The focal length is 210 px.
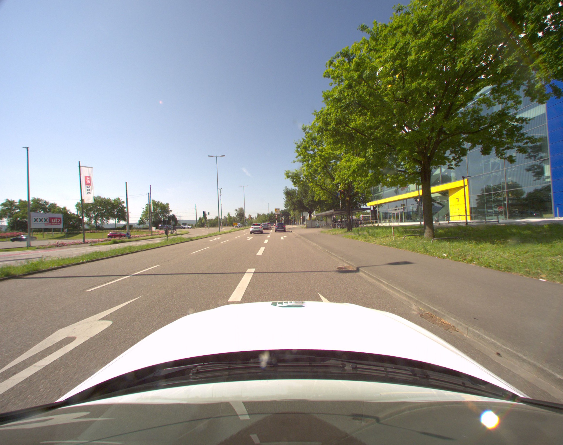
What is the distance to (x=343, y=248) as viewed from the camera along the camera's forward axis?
10940 mm

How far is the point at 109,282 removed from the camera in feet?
19.4

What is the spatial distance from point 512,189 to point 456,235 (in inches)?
651

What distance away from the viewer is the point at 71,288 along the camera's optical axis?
17.3 feet

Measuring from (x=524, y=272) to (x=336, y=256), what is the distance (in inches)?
209

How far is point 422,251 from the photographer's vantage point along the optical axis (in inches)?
319

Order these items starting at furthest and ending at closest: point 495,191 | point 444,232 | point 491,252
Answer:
point 495,191 → point 444,232 → point 491,252

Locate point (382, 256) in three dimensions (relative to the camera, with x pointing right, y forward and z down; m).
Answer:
(3.65, 7.95, 1.33)

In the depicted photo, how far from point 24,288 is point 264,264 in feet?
20.8

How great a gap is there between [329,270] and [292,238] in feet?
47.7

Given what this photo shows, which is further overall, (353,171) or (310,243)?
(310,243)

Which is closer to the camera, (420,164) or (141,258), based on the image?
(141,258)

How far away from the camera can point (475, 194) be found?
978 inches

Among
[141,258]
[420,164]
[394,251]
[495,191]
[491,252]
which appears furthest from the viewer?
[495,191]

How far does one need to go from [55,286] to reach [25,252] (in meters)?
26.0

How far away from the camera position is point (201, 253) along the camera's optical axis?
37.4 feet

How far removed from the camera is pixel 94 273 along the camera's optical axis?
6.98 metres

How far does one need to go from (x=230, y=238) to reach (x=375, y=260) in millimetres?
17968

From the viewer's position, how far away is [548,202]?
1838 centimetres

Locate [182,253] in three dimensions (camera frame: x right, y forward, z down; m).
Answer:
(-5.44, 11.10, 1.70)

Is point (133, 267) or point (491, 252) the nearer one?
point (491, 252)

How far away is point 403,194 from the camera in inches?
1491

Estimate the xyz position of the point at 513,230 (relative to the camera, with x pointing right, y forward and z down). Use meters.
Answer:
(10.80, 9.98, 0.45)
